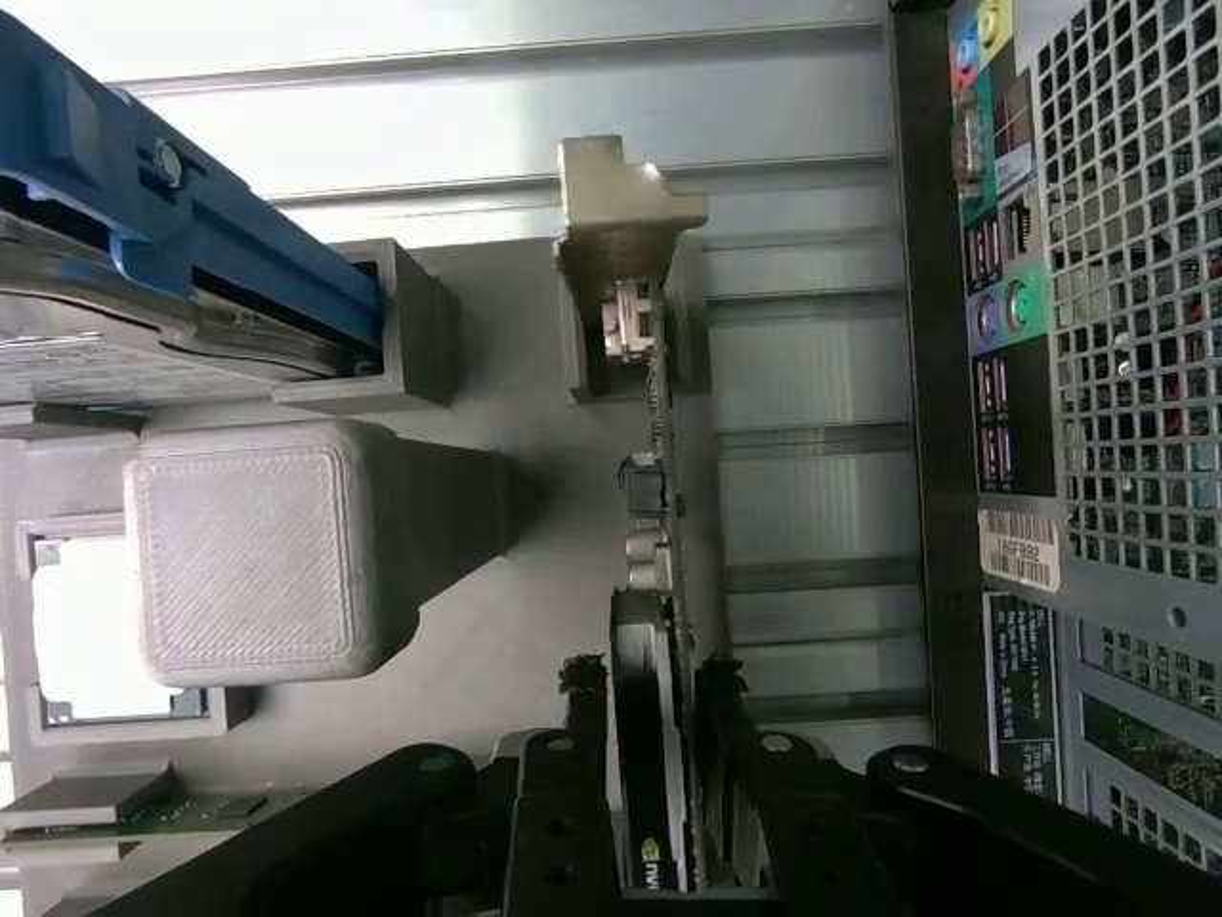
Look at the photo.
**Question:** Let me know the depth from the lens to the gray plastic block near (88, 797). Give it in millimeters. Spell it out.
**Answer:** two hundred five millimetres

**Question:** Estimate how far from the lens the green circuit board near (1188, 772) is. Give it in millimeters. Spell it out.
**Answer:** one hundred fifty-three millimetres

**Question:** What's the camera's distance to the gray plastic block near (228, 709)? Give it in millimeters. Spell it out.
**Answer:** two hundred eleven millimetres

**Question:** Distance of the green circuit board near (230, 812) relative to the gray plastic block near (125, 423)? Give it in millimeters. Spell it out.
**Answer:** one hundred fourteen millimetres

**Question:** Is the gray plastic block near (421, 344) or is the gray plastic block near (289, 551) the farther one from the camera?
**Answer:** the gray plastic block near (421, 344)

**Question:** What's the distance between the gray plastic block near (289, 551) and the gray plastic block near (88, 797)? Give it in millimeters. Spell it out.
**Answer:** one hundred eighty-five millimetres

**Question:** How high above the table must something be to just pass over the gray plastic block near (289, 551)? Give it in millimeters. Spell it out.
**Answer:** one hundred forty-three millimetres

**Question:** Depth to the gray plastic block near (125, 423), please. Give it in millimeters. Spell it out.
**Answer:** two hundred fifteen millimetres

